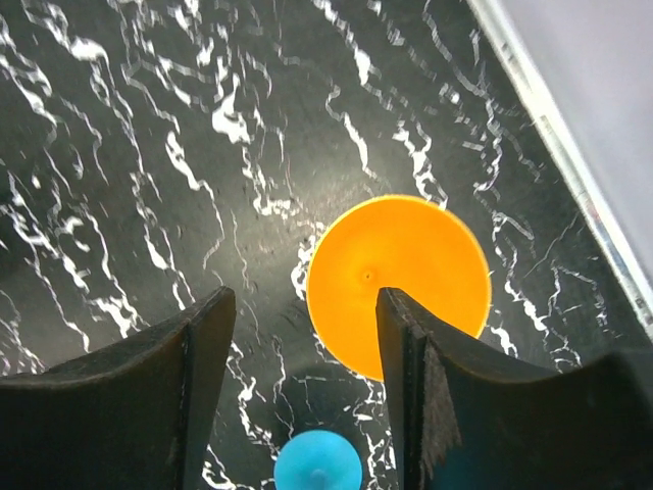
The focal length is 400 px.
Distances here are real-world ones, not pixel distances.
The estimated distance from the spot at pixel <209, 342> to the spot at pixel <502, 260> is 29.3 cm.
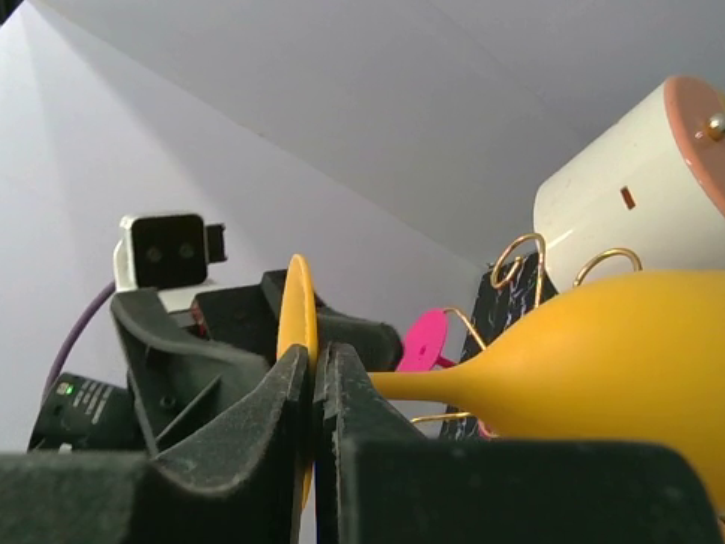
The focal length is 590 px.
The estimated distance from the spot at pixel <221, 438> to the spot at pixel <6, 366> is 86.1 cm.
